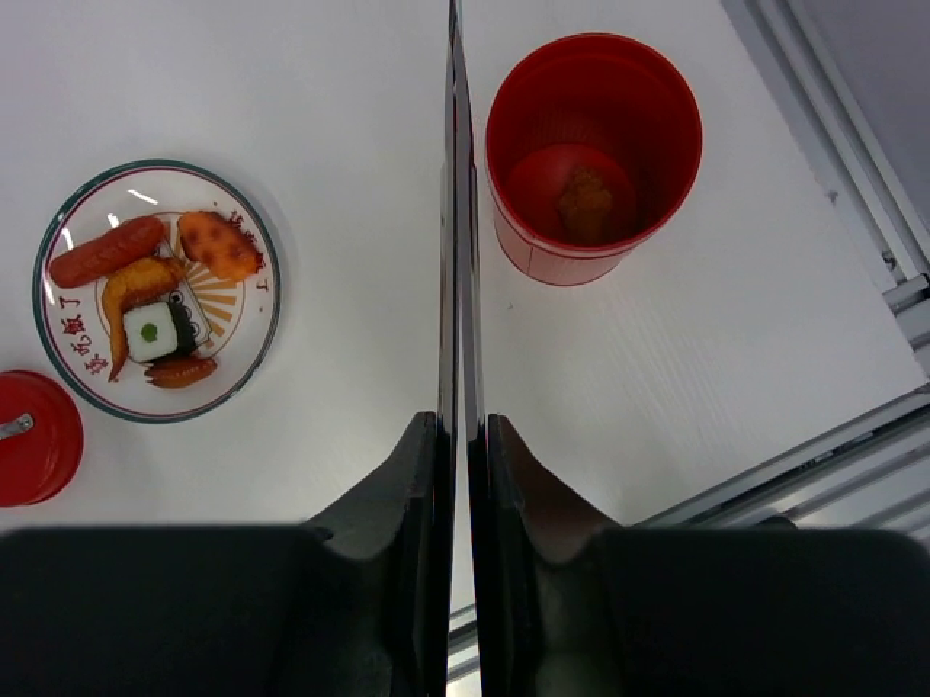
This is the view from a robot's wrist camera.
Q1. I'm curious how long the food seen at (131, 240) is. (Unit: m)
A1. 0.093

Q2. In the real world, how wide is the food seen at (131, 240)? (Unit: m)
A2. 0.026

Q3. From this vantage point, how far off is the plate seen at (234, 312)? (Unit: m)
A3. 0.439

Q4. how far away is the food seen at (131, 240) from the camera in this shot
(Unit: m)
A4. 0.417

